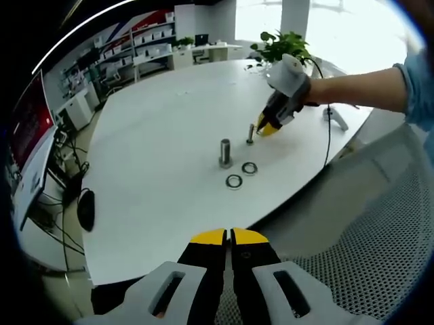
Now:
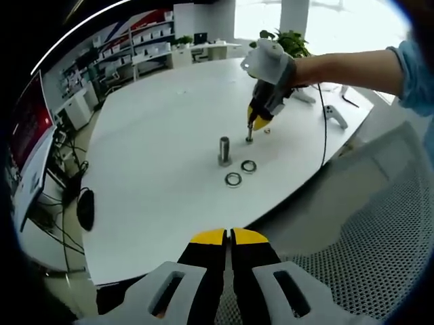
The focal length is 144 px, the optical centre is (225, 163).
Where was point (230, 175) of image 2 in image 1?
[230, 176]
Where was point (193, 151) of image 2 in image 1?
[194, 153]
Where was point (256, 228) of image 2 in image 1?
[257, 229]
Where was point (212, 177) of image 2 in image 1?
[213, 178]
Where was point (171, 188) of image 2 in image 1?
[172, 190]
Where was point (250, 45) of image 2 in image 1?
[251, 46]
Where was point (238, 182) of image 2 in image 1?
[239, 184]
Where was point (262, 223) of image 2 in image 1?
[263, 224]
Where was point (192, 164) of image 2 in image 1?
[193, 165]
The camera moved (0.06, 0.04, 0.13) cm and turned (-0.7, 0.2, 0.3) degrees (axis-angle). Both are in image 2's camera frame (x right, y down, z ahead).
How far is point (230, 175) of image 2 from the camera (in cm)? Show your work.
Match in image 1: (230, 176)
Lens distortion: small
With the camera's turn undone = (230, 176) rotated by (0.7, -0.2, -0.3) degrees = (230, 174)
Parallax in y = 174 - 175 = -1 px, too small to triangulate
Depth by eye: about 30.9 cm
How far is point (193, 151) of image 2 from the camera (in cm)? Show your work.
Match in image 1: (194, 153)
Lens distortion: small
With the camera's turn undone = (194, 153) rotated by (0.7, -0.2, -0.3) degrees = (193, 151)
Parallax in x = 193 - 193 = 0 px, too small to triangulate
Depth by eye: about 35.2 cm
